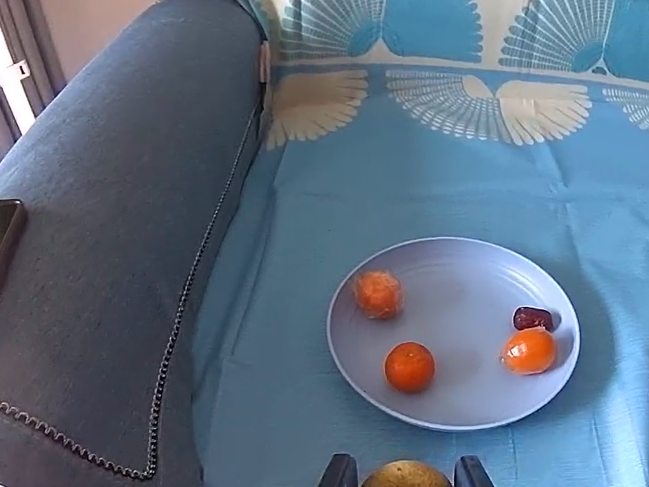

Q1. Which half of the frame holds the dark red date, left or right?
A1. right

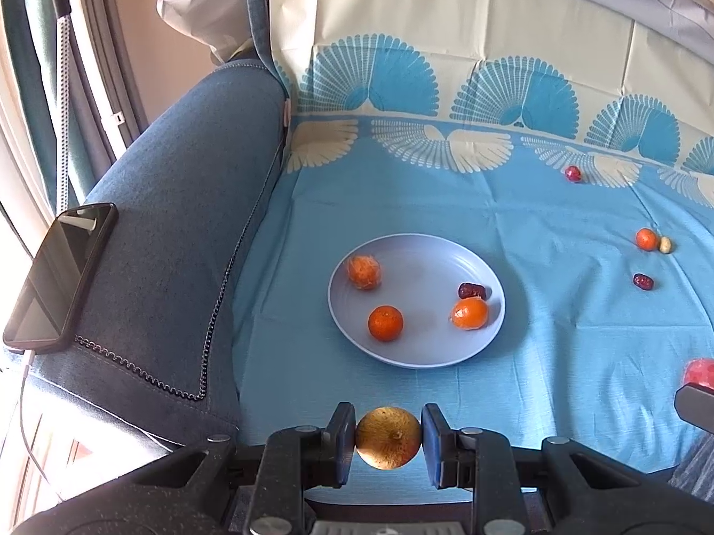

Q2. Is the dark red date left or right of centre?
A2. right

